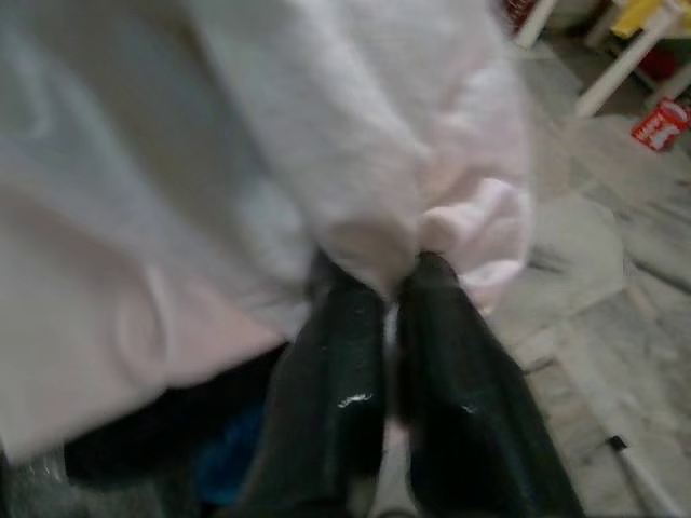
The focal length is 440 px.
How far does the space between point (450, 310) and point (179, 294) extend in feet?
0.238

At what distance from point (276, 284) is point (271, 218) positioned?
1.5cm

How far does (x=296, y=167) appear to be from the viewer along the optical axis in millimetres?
67

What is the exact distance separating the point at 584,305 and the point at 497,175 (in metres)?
1.106

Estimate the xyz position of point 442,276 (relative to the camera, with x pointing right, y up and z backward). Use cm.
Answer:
(1.6, -0.3, -7.1)

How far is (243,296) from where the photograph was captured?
0.326 ft

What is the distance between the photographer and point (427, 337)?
0.214ft

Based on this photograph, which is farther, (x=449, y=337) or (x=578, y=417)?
(x=578, y=417)

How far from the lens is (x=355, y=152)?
0.067 metres

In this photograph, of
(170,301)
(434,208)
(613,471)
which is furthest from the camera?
(613,471)

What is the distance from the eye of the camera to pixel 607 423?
92.0 cm

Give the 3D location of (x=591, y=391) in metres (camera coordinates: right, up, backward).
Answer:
(0.534, -0.290, -0.947)

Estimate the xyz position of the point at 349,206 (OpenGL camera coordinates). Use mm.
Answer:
(1, 8, -67)

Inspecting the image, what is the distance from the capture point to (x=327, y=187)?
67 millimetres

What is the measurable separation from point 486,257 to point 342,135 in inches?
2.31

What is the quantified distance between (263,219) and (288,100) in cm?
2.4

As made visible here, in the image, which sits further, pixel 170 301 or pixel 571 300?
pixel 571 300

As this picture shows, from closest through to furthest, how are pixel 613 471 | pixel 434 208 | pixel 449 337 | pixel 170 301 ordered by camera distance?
pixel 449 337
pixel 434 208
pixel 170 301
pixel 613 471

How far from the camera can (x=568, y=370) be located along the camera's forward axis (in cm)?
95.9

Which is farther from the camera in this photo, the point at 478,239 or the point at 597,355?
the point at 597,355

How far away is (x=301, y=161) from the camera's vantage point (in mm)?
67

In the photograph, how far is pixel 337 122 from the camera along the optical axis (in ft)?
0.213
